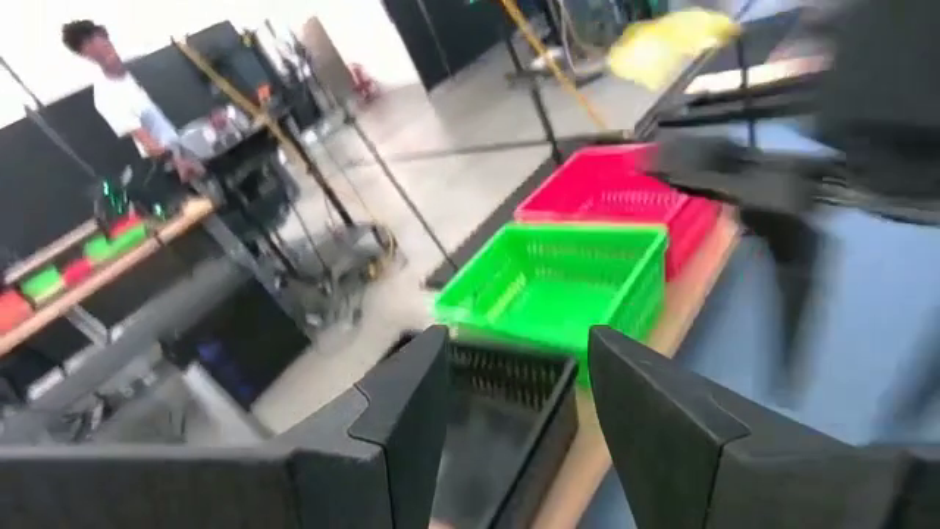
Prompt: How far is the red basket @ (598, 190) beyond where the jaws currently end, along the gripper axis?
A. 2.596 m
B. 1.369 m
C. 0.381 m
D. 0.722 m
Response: C. 0.381 m

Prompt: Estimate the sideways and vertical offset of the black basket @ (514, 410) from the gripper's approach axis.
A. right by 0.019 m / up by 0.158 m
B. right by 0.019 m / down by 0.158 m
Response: B. right by 0.019 m / down by 0.158 m

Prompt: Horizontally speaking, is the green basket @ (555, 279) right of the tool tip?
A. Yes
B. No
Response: A. Yes

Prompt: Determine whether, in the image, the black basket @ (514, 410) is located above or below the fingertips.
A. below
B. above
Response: A. below

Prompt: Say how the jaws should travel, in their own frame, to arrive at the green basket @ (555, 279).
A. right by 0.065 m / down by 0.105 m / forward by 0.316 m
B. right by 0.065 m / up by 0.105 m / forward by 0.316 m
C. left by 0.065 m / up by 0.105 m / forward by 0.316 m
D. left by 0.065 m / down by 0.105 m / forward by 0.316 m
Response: A. right by 0.065 m / down by 0.105 m / forward by 0.316 m

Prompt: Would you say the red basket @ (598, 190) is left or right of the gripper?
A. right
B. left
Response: A. right

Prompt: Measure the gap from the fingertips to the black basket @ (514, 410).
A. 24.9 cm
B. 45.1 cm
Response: A. 24.9 cm

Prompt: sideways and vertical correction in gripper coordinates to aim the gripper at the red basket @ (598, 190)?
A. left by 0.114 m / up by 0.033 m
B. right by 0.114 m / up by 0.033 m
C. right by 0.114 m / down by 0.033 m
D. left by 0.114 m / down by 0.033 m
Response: C. right by 0.114 m / down by 0.033 m

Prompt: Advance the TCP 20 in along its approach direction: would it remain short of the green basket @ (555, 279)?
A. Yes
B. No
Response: B. No

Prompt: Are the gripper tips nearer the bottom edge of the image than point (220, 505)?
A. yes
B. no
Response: B. no

